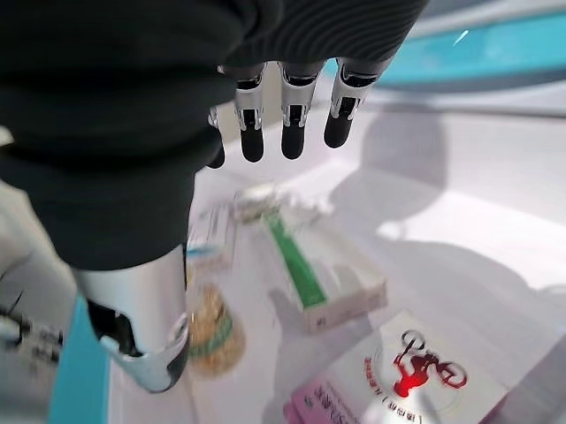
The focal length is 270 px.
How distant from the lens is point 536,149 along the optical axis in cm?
24.3

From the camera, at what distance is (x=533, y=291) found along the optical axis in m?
0.21

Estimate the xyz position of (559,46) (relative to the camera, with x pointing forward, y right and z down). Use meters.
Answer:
(0.196, 0.208, -0.125)

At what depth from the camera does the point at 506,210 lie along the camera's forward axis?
285mm

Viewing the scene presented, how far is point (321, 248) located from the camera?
11.11 inches

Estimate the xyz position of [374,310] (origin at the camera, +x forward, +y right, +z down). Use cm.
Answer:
(23.9, 8.4, 8.5)

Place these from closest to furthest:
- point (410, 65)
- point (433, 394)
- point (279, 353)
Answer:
point (433, 394)
point (279, 353)
point (410, 65)

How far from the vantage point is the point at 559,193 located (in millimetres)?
238

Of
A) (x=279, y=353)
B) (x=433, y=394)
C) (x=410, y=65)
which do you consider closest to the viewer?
(x=433, y=394)

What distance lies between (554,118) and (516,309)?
0.16m

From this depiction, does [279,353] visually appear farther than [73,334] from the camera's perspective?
Yes

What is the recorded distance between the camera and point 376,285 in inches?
9.11

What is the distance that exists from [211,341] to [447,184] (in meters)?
0.32

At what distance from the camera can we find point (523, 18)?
0.21m

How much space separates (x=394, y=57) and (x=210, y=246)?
1.075 feet

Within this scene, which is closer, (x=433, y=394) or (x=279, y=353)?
(x=433, y=394)

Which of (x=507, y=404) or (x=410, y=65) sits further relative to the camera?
(x=410, y=65)

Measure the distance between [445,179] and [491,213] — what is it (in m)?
0.07

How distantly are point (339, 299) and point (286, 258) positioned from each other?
0.239ft

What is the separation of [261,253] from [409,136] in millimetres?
255

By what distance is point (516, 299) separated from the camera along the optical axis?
0.684 ft

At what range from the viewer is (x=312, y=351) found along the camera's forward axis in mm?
222

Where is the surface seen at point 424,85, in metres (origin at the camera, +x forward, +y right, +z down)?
(0.313, 0.168, -0.149)
